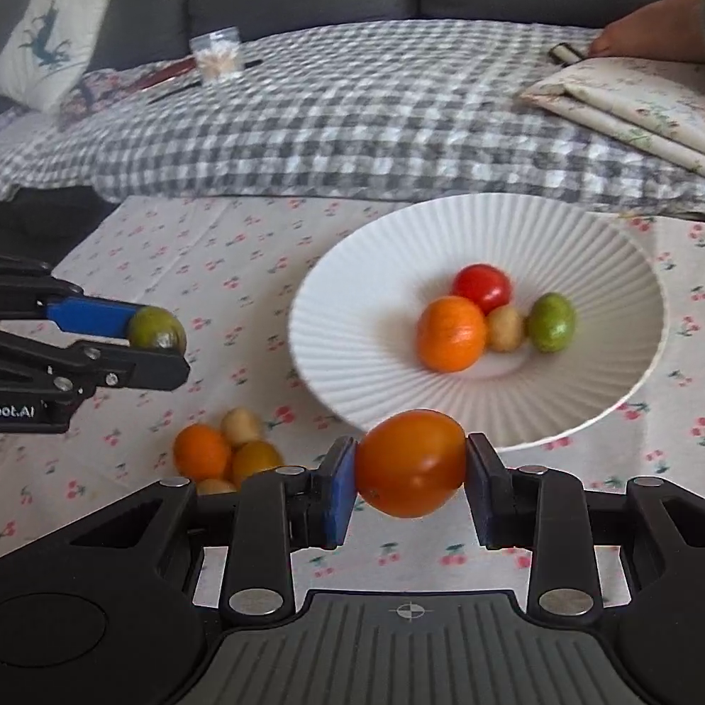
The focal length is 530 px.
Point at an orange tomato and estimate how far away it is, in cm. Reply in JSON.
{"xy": [411, 462], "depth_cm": 12.9}
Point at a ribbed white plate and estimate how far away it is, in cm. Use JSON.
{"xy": [611, 262], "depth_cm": 31.3}
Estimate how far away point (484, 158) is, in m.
0.432
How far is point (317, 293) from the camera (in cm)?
32.7
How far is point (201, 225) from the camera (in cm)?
50.3
